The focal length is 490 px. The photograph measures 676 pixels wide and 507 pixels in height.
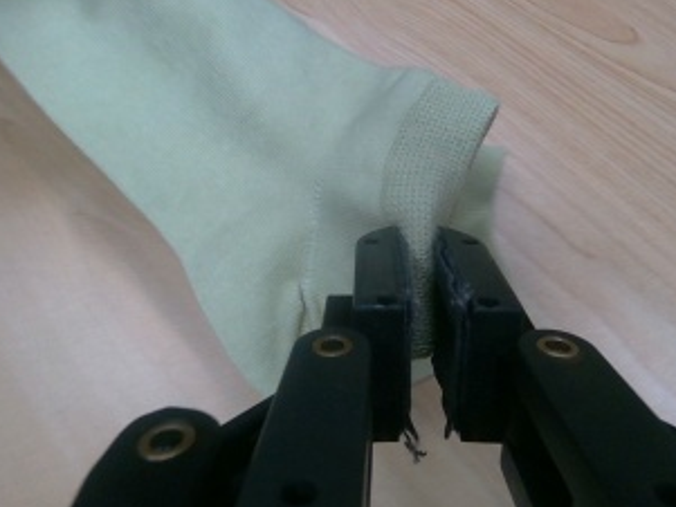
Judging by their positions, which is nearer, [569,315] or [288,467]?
[288,467]

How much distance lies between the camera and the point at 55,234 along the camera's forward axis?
19.4 centimetres

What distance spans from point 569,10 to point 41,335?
254 mm

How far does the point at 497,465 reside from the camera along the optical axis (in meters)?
0.15

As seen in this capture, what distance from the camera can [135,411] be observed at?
16.9 centimetres

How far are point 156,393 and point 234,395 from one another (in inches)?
1.06

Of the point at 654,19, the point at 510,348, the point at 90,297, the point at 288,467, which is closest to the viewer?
the point at 288,467

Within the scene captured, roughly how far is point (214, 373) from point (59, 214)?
0.299 ft

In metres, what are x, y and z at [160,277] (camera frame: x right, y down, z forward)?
(-0.065, 0.009, 0.185)

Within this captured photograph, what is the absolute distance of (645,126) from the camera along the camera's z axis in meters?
0.19

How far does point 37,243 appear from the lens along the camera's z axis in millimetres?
193

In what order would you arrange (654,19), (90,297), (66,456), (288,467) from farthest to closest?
(654,19), (90,297), (66,456), (288,467)

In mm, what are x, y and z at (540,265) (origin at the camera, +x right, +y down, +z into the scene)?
(74, 5, 175)

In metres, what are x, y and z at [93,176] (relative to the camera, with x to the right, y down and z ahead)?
(-0.098, -0.031, 0.202)

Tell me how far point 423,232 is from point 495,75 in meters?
0.14

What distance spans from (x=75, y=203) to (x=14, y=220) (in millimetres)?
24

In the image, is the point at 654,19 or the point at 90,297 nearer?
the point at 90,297

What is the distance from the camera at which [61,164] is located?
205 millimetres

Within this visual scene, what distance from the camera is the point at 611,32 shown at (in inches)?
8.13

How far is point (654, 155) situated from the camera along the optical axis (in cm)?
18.6

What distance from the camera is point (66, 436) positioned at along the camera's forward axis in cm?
16.6

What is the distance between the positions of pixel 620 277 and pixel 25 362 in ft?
0.70
